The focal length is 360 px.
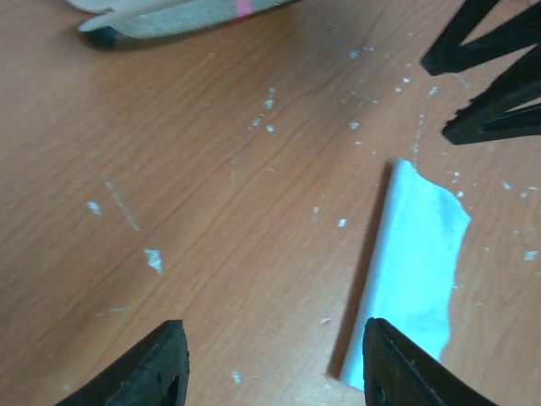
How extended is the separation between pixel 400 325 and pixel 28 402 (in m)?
0.189

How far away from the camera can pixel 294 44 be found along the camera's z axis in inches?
9.51

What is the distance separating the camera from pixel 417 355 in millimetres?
70

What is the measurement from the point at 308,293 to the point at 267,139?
9.2 cm

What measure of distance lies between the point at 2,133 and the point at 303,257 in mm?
163

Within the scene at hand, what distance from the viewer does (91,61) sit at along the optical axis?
194 mm

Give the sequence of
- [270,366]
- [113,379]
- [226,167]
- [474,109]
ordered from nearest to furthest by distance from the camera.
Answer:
[113,379] < [474,109] < [270,366] < [226,167]

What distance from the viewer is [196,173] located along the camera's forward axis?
19.7cm

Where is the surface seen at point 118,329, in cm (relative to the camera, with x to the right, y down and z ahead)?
(-7.1, 5.8, 16.5)

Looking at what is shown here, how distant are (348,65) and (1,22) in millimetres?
203

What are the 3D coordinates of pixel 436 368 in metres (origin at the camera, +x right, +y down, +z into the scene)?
(0.030, 0.030, 0.065)

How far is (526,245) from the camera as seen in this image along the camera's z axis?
0.263m

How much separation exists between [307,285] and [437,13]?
9.95 inches

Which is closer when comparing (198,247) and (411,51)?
(198,247)

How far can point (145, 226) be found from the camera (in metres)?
0.181

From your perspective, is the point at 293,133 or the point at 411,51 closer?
the point at 293,133

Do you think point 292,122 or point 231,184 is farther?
point 292,122

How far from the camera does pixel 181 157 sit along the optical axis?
197mm

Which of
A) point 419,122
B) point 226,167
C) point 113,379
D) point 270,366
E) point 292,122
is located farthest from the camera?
point 419,122

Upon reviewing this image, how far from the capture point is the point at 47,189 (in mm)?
171

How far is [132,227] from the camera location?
0.179 meters

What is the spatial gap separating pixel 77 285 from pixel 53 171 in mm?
56

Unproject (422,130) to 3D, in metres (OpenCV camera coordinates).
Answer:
(0.109, -0.052, 0.259)
